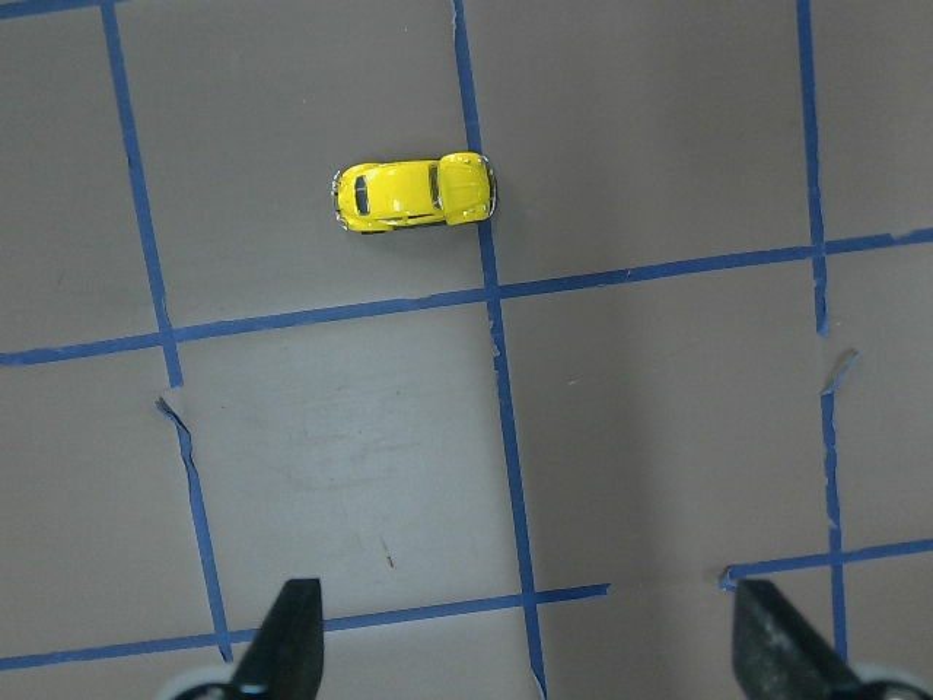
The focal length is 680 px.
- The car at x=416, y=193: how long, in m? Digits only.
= 0.11
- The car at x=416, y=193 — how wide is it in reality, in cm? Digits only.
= 4
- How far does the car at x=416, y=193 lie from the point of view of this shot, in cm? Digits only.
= 45
